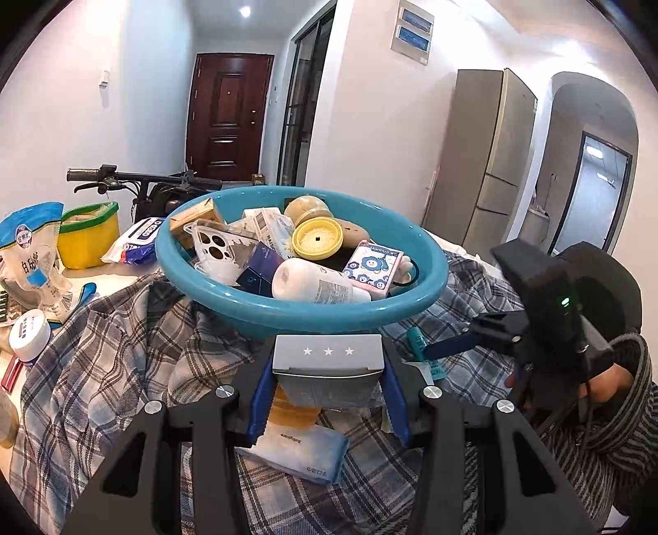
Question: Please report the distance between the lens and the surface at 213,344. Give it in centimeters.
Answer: Somewhere near 21.4 centimeters.

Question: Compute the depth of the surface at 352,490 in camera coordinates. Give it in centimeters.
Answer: Somewhere near 13.7 centimeters.

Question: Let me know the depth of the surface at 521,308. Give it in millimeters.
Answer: 367 millimeters, roughly.

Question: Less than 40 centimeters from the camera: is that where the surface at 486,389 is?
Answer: Yes.

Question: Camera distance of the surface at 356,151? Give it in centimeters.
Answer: 144.4 centimeters.

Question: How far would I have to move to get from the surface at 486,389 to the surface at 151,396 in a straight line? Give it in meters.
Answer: Straight line: 0.339 meters.

